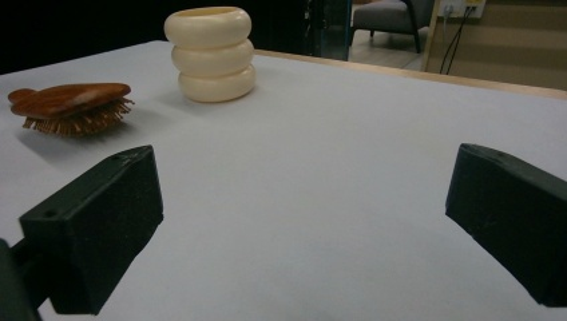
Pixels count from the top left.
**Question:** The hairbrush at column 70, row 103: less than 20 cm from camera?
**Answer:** No

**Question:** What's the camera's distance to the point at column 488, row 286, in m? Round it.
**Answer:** About 0.15 m

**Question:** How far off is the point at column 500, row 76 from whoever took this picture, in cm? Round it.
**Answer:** About 125 cm

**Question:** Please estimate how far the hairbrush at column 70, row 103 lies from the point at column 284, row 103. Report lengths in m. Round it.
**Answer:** About 0.22 m

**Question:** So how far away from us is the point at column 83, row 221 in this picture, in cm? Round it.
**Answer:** About 6 cm

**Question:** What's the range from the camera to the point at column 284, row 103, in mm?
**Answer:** About 356 mm

